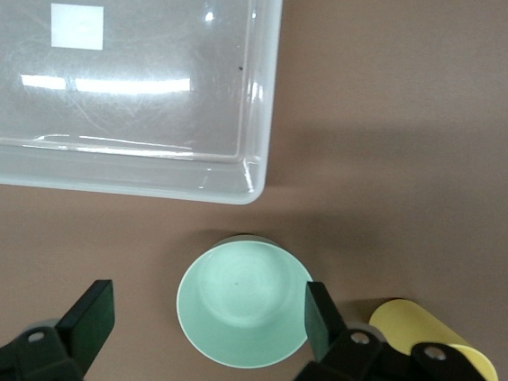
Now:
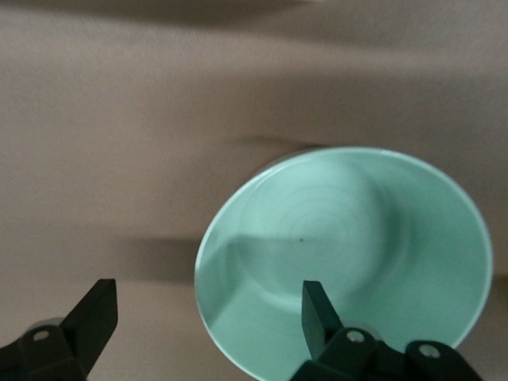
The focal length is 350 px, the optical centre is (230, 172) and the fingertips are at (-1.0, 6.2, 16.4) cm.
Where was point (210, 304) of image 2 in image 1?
[186, 319]
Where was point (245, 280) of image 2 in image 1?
[206, 306]
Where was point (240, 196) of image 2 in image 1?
[201, 260]
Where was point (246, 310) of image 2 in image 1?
[207, 323]
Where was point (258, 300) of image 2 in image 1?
[213, 318]
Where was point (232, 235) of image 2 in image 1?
[198, 281]
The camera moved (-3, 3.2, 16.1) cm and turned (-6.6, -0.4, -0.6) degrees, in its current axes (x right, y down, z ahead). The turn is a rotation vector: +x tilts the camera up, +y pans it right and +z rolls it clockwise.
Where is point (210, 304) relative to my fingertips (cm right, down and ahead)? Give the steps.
In image 1: (186, 319)
Lens distortion: small
Corrected for the turn = (186, 319) rotated by (6.6, 0.4, 0.6) degrees = (189, 273)
Parallax in y = 273 - 304 = -31 px
Pixels from centre = 273 - 172 = 101 px
Depth = (focal length · move down - pixels from centre · move ahead) / parallax = (350 · 3.2 - 101 · 16.1) / (-31) = (1120 - 1626.1) / (-31) = -506.1 / (-31) = 16.3 cm
Right of the camera = (x - centre x) · depth / focal length = (210 - 230) · 16.3 / 350 = -0.9 cm
Down from the camera = (y - centre y) · depth / focal length = (304 - 172) · 16.3 / 350 = 6.1 cm
From the fingertips = (right, down, depth) - fingertips = (-0.9, 6.1, 16.3) - (-1.0, 6.2, 16.4) = (0.1, -0.1, -0.1) cm
Between the fingers? yes
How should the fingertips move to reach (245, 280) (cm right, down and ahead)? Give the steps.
In image 1: (206, 306)
Lens distortion: small
Corrected for the turn = (206, 306) rotated by (6.6, 0.4, 0.6) degrees = (208, 261)
Parallax in x = 208 - 245 = -37 px
Pixels from centre = 208 - 230 = -22 px
Depth = (focal length · move right - pixels from centre · move ahead) / parallax = (350 · (-3) - (-22) · 16.1) / (-37) = (-1050 - (-354.2)) / (-37) = -695.8 / (-37) = 18.8 cm
Right of the camera = (x - centre x) · depth / focal length = (245 - 230) · 18.8 / 350 = 0.8 cm
Down from the camera = (y - centre y) · depth / focal length = (280 - 172) · 18.8 / 350 = 5.8 cm
From the fingertips = (right, down, depth) - fingertips = (0.8, 5.8, 18.8) - (-1.0, 6.2, 16.4) = (1.8, -0.4, 2.4) cm
Between the fingers? no
